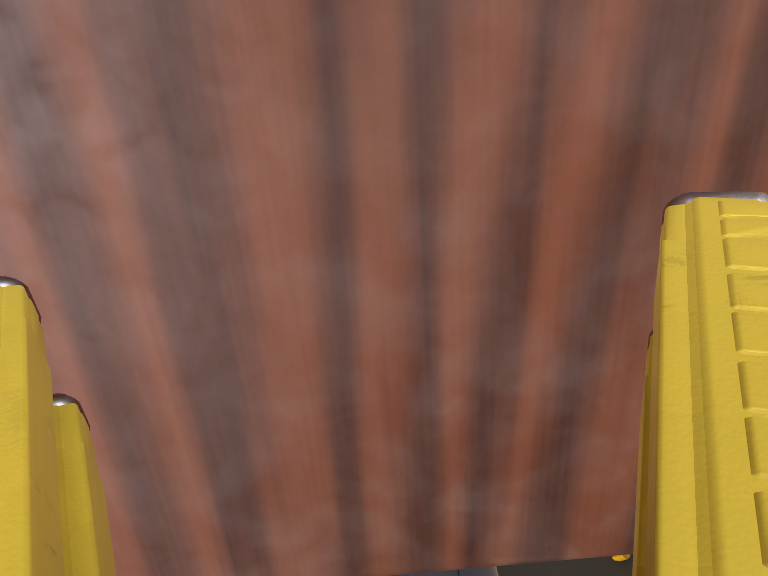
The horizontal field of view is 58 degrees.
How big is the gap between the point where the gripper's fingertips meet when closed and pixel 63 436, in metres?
0.06

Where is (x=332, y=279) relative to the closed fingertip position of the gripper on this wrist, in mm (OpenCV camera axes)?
(-18, -11, 179)

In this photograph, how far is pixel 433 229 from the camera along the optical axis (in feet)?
1.03

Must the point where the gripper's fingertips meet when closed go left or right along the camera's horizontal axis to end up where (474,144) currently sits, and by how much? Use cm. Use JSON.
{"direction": "right", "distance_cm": 4.5}

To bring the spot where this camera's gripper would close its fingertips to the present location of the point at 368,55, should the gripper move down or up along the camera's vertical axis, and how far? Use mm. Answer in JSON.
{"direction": "up", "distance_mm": 99}

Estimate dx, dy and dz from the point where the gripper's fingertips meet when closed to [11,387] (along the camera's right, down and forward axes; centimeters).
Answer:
(-5.0, 0.8, -4.3)

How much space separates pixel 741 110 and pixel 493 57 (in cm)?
11.1

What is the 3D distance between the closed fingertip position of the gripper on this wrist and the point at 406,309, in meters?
0.19

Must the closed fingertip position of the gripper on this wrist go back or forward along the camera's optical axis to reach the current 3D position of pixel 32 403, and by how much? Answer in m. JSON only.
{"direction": "back", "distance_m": 0.043}

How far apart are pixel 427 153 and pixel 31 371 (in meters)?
0.21

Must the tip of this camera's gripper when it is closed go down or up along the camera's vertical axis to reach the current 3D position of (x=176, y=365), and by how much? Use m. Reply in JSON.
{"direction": "down", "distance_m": 0.031}

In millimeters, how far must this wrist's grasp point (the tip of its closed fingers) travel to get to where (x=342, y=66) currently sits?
161

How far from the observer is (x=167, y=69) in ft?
0.89

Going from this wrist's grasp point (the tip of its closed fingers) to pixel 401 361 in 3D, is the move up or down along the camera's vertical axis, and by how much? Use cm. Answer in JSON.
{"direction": "down", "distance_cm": 3.0}

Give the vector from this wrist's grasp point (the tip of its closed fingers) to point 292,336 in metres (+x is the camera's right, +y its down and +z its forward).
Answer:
(-0.039, 0.017, 0.195)

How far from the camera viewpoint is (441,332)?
345 millimetres

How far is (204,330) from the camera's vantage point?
0.34m

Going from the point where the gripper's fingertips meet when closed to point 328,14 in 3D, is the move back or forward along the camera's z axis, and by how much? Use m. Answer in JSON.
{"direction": "forward", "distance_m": 0.118}

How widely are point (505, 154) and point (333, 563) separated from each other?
0.914 feet

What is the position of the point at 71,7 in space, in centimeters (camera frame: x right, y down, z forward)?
(-11.7, -10.5, 25.9)
